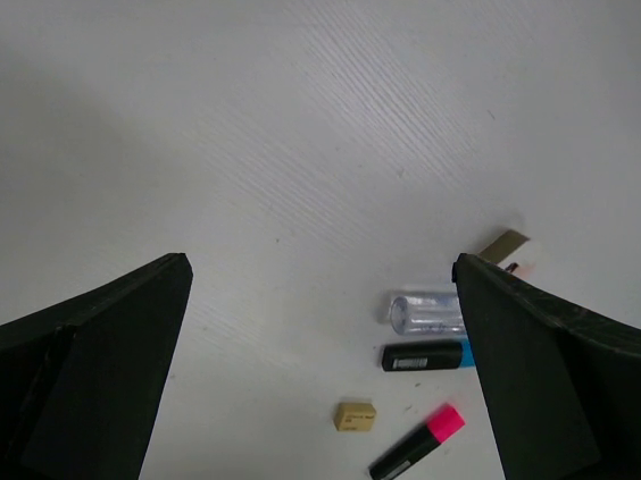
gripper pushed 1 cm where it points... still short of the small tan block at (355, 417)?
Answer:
yes
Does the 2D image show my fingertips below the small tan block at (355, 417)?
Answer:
no
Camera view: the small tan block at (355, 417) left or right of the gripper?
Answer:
right
